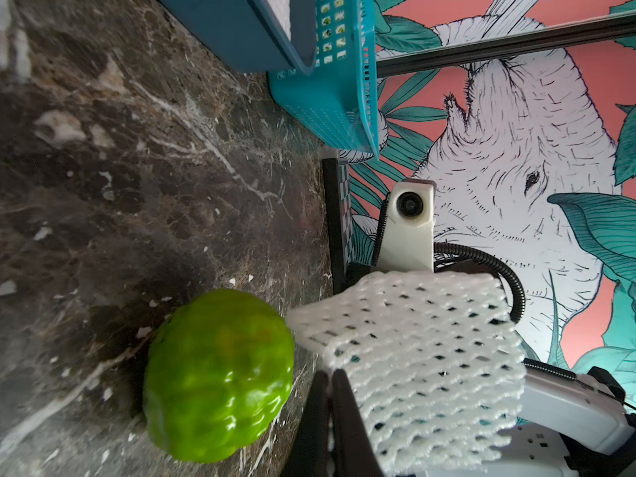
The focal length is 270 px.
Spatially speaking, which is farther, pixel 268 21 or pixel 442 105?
pixel 442 105

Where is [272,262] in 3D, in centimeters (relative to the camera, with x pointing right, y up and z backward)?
(-4.9, -2.4, -29.2)

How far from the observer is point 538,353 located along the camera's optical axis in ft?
2.06

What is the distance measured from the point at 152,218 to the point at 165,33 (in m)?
0.10

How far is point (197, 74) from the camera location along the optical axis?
18.4 centimetres

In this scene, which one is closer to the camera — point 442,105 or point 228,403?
point 228,403

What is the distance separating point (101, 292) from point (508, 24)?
2.859 ft

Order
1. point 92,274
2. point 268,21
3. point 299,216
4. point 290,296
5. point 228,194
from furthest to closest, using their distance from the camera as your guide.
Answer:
point 299,216
point 290,296
point 228,194
point 268,21
point 92,274

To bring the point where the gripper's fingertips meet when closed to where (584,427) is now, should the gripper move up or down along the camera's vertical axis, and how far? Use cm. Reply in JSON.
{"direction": "down", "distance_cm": 14.2}

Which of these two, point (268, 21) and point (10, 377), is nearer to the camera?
point (10, 377)

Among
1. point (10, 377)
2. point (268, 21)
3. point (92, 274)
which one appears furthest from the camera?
point (268, 21)

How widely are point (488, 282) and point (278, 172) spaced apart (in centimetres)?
24.5

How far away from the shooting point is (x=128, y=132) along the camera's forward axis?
136 millimetres

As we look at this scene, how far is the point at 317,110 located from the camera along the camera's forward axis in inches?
11.59

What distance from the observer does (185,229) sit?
0.17m

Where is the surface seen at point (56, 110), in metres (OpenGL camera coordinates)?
(-0.102, 0.047, -0.108)

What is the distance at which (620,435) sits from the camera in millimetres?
268

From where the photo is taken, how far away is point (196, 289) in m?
0.18

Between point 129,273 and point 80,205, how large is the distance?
0.119 feet

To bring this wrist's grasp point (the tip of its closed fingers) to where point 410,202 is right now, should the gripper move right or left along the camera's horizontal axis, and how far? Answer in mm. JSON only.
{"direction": "right", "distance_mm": 73}

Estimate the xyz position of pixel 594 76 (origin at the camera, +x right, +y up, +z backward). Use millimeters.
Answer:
(660, 362, -601)

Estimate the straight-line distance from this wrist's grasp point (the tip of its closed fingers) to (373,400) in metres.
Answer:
0.02

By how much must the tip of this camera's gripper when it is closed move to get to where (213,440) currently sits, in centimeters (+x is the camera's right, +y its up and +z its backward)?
(-4.9, -3.3, -2.2)

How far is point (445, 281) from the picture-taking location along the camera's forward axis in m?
0.13

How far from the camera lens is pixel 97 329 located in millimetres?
122

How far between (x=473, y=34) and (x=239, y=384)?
836mm

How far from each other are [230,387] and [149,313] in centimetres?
6.3
